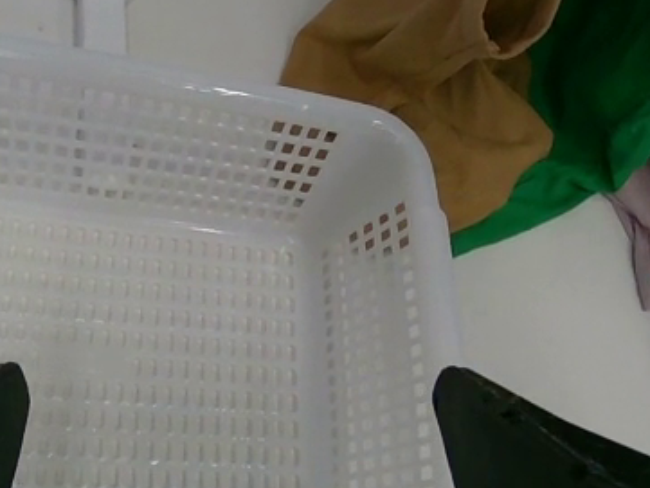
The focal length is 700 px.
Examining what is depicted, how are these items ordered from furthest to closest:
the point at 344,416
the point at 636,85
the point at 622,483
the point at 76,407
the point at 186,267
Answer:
the point at 636,85 > the point at 186,267 > the point at 344,416 > the point at 76,407 > the point at 622,483

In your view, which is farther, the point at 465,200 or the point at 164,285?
the point at 465,200

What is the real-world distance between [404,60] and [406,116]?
0.058m

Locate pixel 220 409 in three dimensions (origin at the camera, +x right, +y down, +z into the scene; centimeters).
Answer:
(-6.1, 9.7, 40.2)

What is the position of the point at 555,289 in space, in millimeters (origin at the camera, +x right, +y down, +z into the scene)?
(170, 35, 544)

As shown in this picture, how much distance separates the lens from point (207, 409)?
0.399 meters

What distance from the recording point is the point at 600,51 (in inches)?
21.34

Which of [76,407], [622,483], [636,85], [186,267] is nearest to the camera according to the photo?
[622,483]

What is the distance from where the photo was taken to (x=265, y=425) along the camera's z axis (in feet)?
1.340

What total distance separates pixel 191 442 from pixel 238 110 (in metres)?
0.186

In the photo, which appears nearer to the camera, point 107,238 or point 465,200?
point 107,238

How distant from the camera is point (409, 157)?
0.403 meters

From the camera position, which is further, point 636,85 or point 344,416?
point 636,85

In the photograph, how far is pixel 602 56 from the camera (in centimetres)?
54.0

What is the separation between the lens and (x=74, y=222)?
417 mm

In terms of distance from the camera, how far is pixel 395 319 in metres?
0.385

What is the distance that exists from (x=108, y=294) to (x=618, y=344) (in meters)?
0.375

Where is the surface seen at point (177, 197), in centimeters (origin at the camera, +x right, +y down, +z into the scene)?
(-9.1, -2.9, 42.6)

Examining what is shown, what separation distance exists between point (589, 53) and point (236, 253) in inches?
12.18

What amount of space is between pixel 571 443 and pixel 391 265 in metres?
0.295

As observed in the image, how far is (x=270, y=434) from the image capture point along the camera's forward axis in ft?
1.332

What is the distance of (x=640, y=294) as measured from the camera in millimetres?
575

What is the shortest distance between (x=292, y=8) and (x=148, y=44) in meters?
0.127
